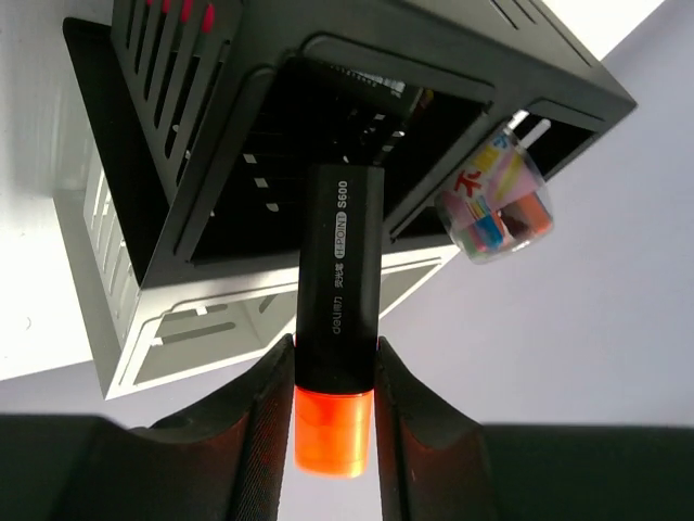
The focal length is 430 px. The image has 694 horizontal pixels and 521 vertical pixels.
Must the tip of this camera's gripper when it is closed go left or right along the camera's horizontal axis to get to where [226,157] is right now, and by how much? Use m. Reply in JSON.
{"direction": "left", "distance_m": 0.022}

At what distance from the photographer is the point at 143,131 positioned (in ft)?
0.494

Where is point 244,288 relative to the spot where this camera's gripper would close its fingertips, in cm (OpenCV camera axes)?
(-3.2, -0.9, 0.9)

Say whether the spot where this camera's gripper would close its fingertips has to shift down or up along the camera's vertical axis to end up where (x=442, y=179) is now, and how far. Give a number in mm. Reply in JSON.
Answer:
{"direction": "up", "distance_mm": 49}

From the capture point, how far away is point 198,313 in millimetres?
233

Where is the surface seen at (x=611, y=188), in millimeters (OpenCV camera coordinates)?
(271, -81, 433)

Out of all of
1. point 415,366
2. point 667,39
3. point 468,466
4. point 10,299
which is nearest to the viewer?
point 468,466

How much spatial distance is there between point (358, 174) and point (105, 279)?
15.6 cm

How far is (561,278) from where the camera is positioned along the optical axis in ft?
1.593

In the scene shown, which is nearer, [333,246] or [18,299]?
[333,246]

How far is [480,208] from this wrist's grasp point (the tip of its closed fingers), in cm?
8.2

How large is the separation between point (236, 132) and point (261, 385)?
54 mm

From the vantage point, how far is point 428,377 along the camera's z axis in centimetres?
66.2

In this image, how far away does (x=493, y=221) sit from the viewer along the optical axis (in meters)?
0.180

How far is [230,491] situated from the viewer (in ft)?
0.125

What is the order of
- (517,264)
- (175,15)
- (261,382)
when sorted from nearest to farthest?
(261,382) < (175,15) < (517,264)

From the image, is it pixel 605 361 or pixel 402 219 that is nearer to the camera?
pixel 402 219

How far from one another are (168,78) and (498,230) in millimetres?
136

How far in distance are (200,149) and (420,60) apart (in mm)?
55

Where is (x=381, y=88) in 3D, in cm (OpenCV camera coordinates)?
(1.1, -5.7, 13.6)

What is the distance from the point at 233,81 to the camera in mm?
82

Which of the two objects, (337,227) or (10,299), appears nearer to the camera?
(337,227)

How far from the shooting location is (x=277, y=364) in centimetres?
9.3

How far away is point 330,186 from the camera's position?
4.69 inches

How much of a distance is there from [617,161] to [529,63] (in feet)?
1.248

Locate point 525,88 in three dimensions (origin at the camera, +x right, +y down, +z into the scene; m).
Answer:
(0.054, -0.054, 0.128)

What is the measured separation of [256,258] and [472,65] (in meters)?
0.087
